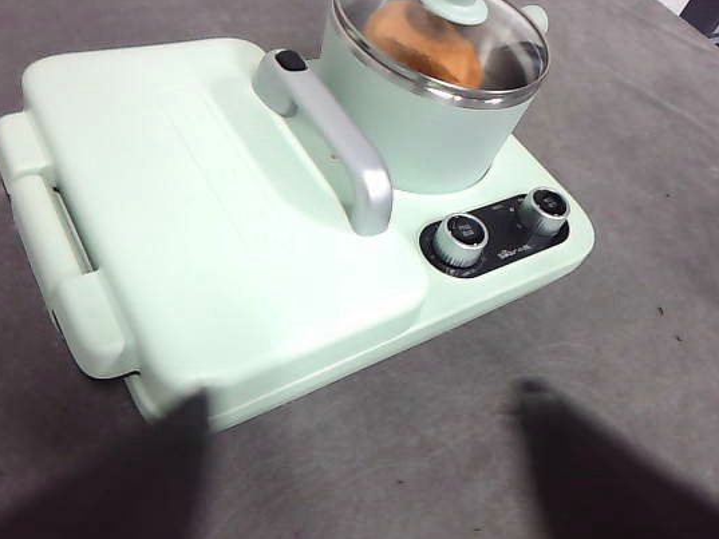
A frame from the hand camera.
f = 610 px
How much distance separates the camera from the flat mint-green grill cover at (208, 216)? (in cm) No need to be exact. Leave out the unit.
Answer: 34
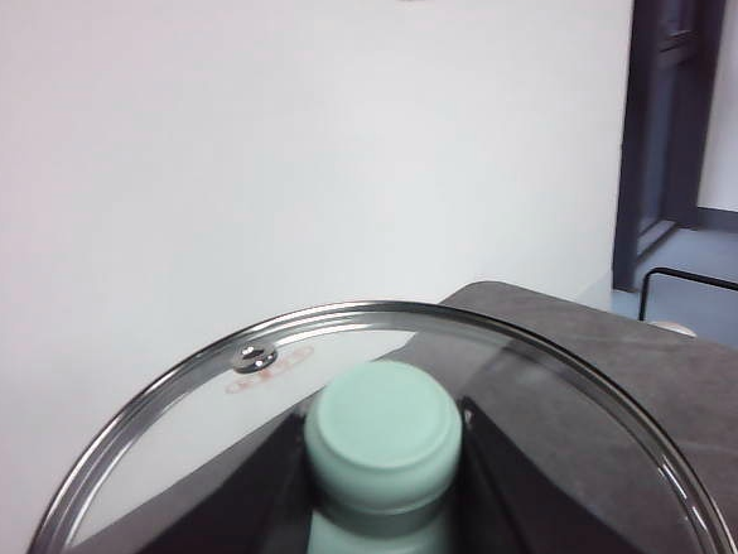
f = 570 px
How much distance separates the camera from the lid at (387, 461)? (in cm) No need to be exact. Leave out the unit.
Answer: 10
